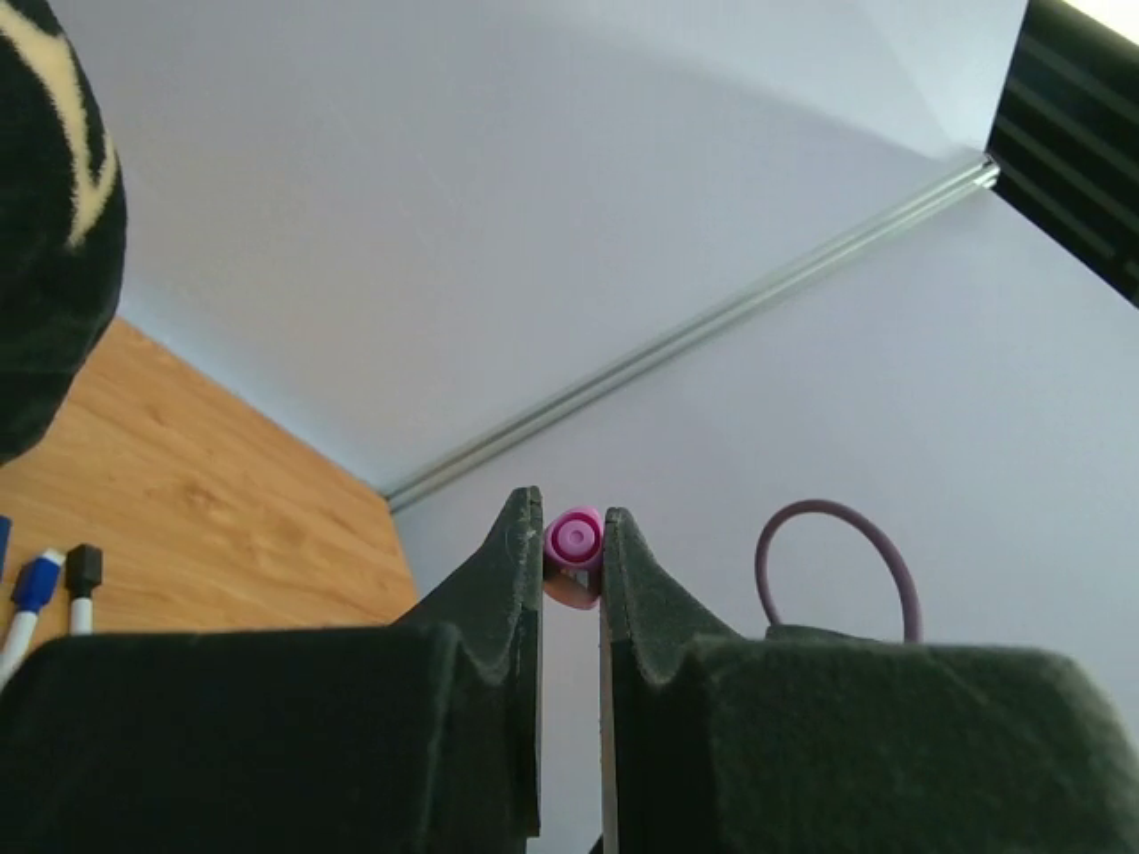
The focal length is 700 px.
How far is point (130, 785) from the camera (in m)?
0.030
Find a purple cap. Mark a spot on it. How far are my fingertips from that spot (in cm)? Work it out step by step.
Where the fingertips would meet: at (577, 520), depth: about 14.9 cm
Purple cap: at (575, 534), depth: about 12.8 cm
Forward = object depth - fingertip depth = 12.8 - 14.9 = -2.1 cm
Right of the fingertips: about 0.0 cm
Down from the fingertips: about 0.0 cm
Distance = sqrt(forward^2 + right^2 + down^2) = sqrt((-2.1)^2 + 0.0^2 + 0.0^2) = 2.1 cm
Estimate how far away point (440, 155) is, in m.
0.594
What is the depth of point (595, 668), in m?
0.814
